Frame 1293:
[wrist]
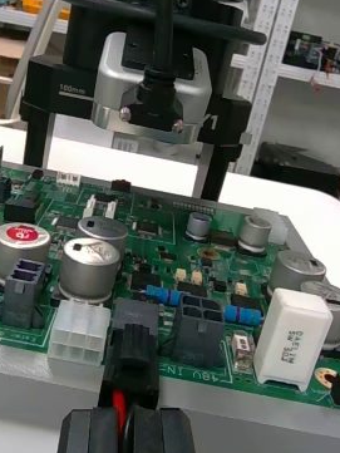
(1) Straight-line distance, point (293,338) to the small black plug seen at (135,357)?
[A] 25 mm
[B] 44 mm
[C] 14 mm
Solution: B
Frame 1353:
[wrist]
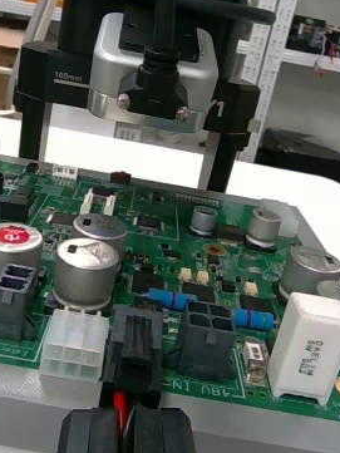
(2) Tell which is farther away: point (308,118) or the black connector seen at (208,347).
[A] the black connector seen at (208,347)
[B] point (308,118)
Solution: B
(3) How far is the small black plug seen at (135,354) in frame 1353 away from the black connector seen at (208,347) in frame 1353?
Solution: 19 mm
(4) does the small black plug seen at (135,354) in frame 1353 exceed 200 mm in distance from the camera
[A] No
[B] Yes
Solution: A
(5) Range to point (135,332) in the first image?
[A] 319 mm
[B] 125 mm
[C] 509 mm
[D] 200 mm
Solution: B
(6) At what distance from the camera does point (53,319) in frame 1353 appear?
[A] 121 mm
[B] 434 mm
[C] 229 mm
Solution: A
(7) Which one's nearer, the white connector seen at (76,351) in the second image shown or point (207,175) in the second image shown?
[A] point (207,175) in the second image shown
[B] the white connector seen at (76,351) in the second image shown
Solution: B
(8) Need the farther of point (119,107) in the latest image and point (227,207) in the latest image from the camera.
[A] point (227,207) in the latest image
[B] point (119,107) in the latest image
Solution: A
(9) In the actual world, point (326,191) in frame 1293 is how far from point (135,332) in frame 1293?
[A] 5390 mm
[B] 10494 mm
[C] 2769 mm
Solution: C
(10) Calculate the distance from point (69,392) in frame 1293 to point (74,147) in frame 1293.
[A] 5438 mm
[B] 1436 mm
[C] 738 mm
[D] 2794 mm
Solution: C
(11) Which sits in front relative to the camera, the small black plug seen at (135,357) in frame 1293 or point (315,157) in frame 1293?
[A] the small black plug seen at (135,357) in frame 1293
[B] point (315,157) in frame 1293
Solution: A
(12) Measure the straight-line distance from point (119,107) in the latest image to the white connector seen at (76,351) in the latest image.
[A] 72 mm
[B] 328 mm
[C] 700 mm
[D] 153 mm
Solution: A
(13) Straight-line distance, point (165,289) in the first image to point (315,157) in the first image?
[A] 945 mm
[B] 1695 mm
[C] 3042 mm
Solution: C
